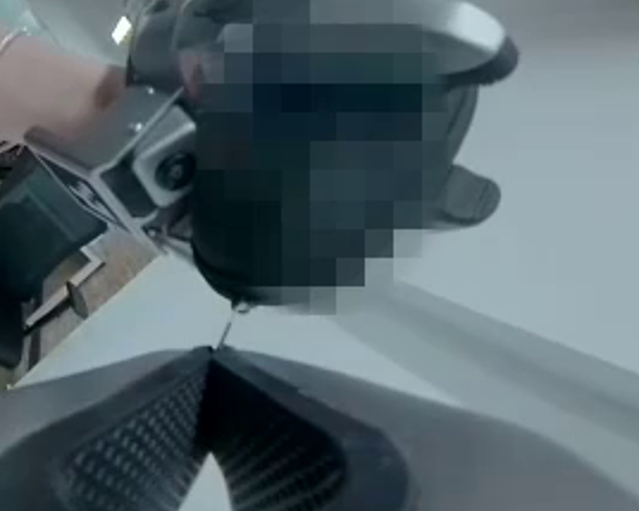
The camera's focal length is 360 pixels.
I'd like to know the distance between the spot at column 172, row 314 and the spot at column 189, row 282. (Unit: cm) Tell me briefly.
It's about 14 cm.
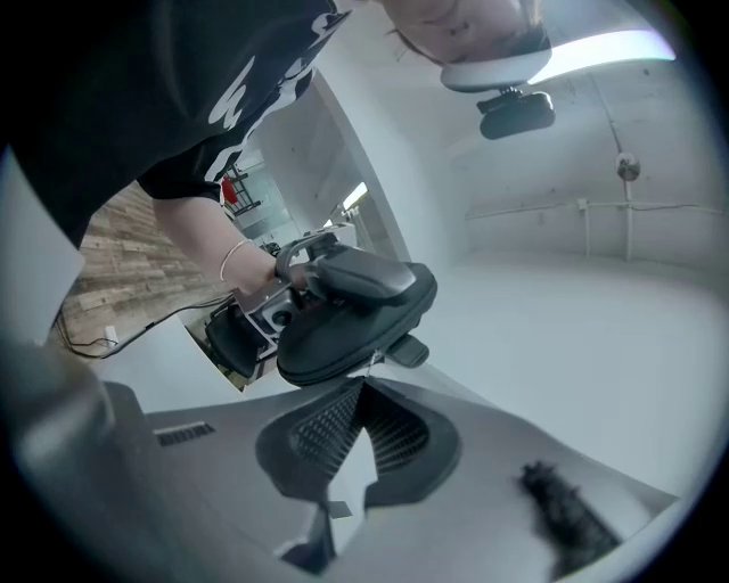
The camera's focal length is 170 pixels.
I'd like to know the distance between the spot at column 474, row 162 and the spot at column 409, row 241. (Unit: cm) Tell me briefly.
It's about 135 cm.
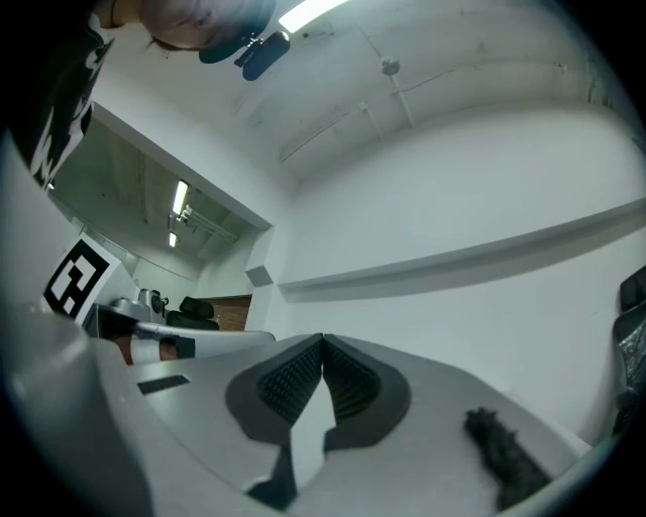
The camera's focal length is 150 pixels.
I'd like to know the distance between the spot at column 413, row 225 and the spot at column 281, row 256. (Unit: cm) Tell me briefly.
It's about 127 cm.
